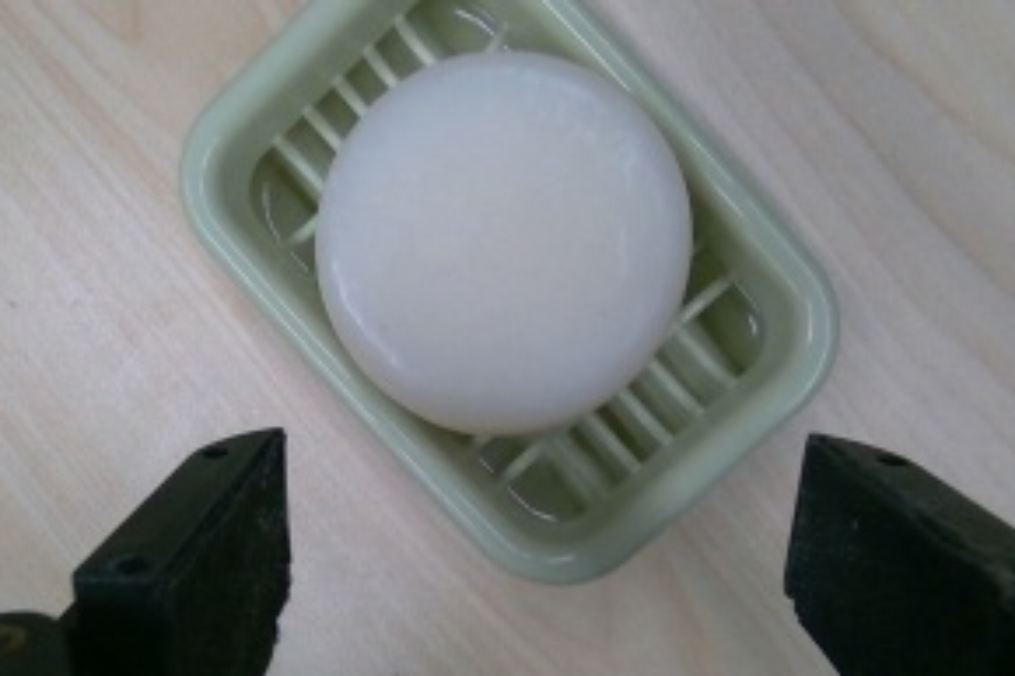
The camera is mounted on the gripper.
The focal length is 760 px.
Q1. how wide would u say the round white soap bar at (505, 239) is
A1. The physical width of the round white soap bar at (505, 239) comes out to 63 mm.

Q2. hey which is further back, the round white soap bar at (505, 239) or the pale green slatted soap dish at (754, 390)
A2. Comparing the pale green slatted soap dish at (754, 390) and the round white soap bar at (505, 239), the more distant object is the pale green slatted soap dish.

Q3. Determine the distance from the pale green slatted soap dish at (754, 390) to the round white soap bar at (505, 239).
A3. Measured point to point, the pale green slatted soap dish at (754, 390) and the round white soap bar at (505, 239) are 60 mm apart.

